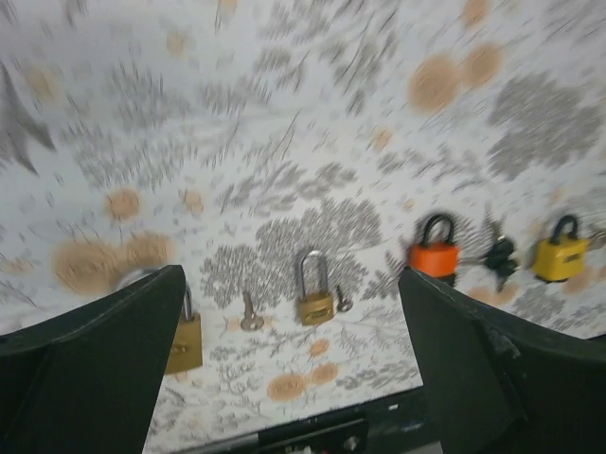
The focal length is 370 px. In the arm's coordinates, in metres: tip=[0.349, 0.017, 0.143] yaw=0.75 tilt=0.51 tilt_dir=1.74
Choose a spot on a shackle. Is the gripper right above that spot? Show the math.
Shackle: pixel (566, 219)
Spot straight below the gripper: (240, 178)
Error right in the picture ≈ 0.311 m
Error up in the picture ≈ -0.065 m
Picture right, in the arm's axes = (cos(yaw), sin(yaw)) = (cos(0.75), sin(0.75)) = (0.732, 0.682)
Picture up, in the arm's axes = (-sin(yaw), cos(yaw)) = (-0.682, 0.732)
Move = error right * picture right + error up * picture up = 0.311 * (0.732, 0.682) + (-0.065) * (-0.682, 0.732) = (0.272, 0.165) m
Goal = tip + move = (0.349, 0.017) + (0.272, 0.165) = (0.621, 0.182) m
Length of the move = sqrt(0.272^2 + 0.165^2) = 0.318 m
Lined up (within 0.02 m)? 0.318 >= 0.02, so no
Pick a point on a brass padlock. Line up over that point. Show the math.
Brass padlock: pixel (316, 307)
Spot straight below the gripper: (240, 178)
Error right in the picture ≈ 0.056 m
Error up in the picture ≈ -0.117 m
Picture right, in the arm's axes = (cos(yaw), sin(yaw)) = (cos(0.75), sin(0.75)) = (0.732, 0.682)
Picture up, in the arm's axes = (-sin(yaw), cos(yaw)) = (-0.682, 0.732)
Move = error right * picture right + error up * picture up = 0.056 * (0.732, 0.682) + (-0.117) * (-0.682, 0.732) = (0.121, -0.047) m
Goal = tip + move = (0.349, 0.017) + (0.121, -0.047) = (0.470, -0.030) m
Length of the move = sqrt(0.121^2 + (-0.047)^2) = 0.130 m
Already lined up (within 0.02 m)? 0.130 >= 0.02, so no
